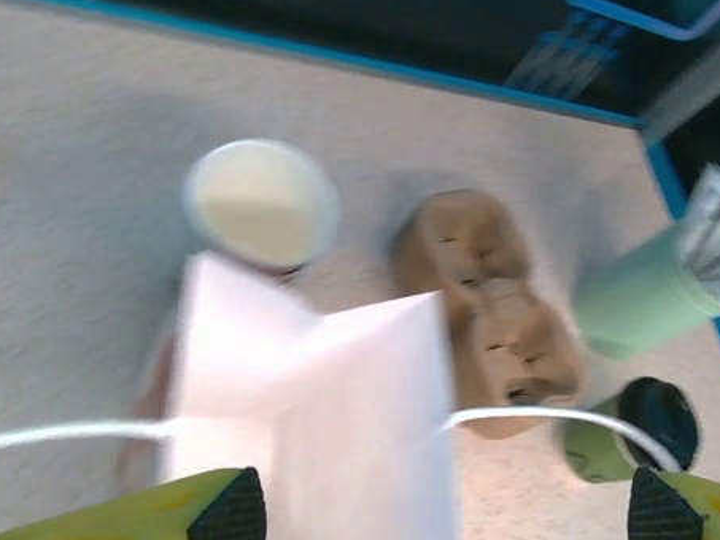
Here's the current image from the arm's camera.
Input: Determine the left-right offset of the white paper bag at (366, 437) from the fingertips. [cm] Round it.
Output: left by 4cm
Input: How far forward is the white paper bag, measured from the fingertips along where the gripper points in cm? Round it.
Output: 18cm
